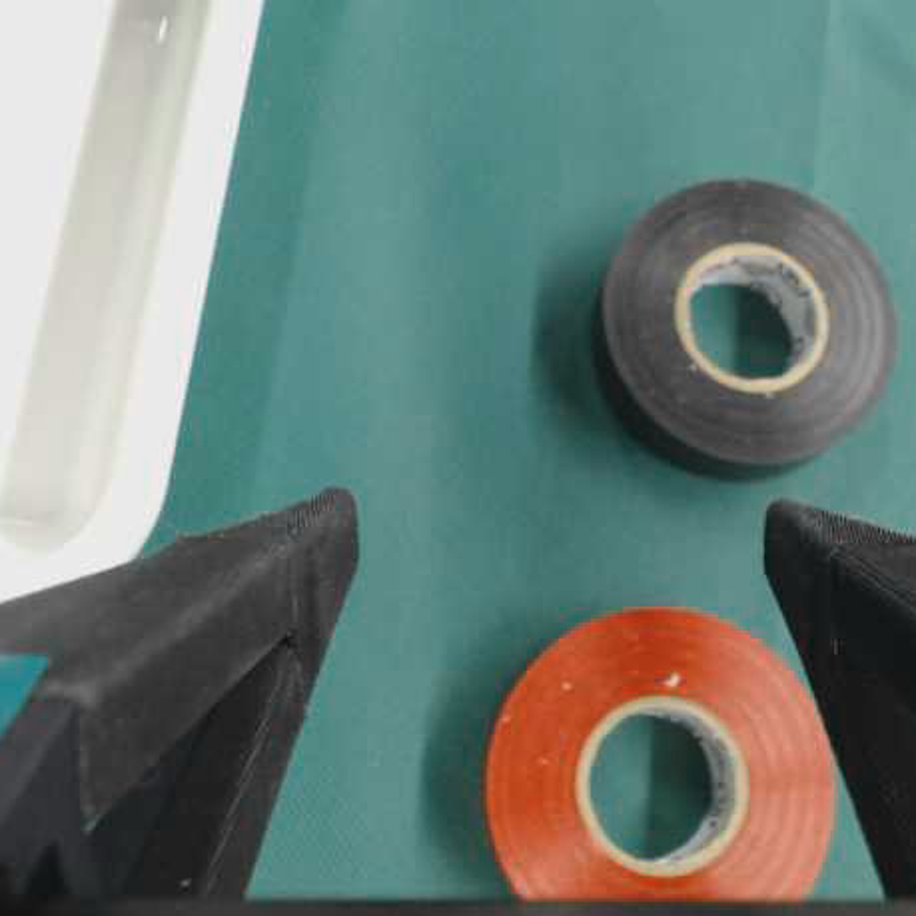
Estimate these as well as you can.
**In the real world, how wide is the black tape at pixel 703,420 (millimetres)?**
69 mm

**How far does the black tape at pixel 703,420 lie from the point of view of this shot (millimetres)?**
284 mm

